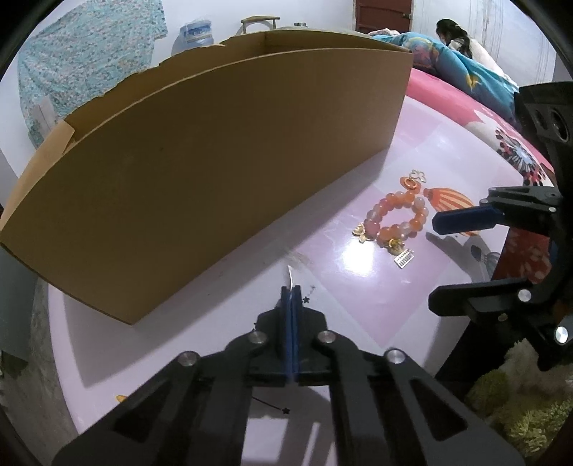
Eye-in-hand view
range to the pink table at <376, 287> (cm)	12.4
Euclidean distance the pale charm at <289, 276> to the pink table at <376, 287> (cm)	5.4
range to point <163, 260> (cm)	10.1
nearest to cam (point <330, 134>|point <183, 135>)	point <183, 135>
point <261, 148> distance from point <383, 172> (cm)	12.9
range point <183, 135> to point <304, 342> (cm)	8.9
